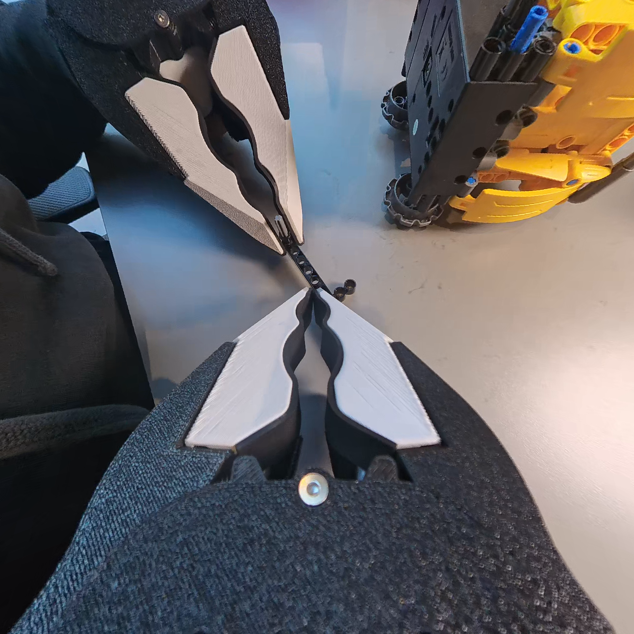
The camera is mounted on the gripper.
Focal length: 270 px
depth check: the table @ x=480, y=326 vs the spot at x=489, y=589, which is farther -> The table @ x=480, y=326
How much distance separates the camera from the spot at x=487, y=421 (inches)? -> 6 in
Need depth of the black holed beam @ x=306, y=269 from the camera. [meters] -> 0.16 m
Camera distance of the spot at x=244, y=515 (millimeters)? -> 48 mm
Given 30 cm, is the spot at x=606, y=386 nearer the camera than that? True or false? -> True
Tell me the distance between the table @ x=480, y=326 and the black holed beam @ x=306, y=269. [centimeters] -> 11 cm
